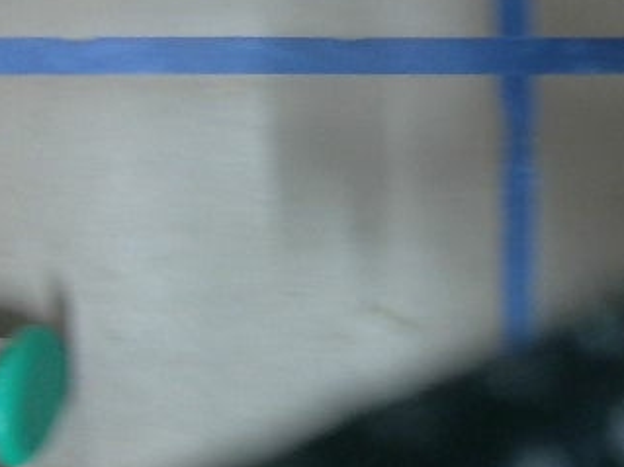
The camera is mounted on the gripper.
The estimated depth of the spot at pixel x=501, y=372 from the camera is 17.8 centimeters.
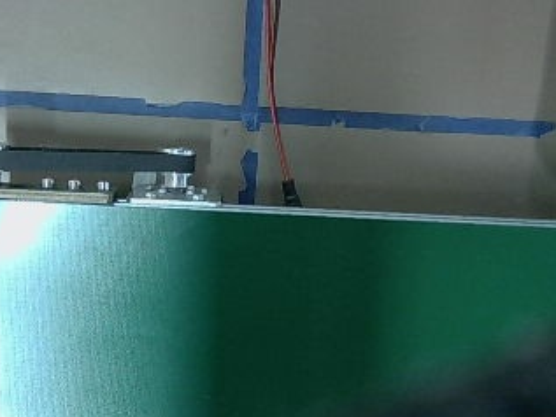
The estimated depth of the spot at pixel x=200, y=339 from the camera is 42.6 centimeters.
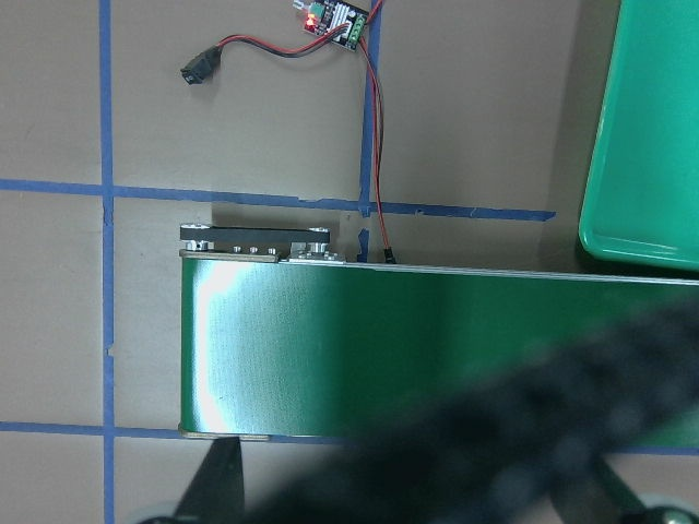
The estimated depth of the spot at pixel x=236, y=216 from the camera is 47.9 centimeters.
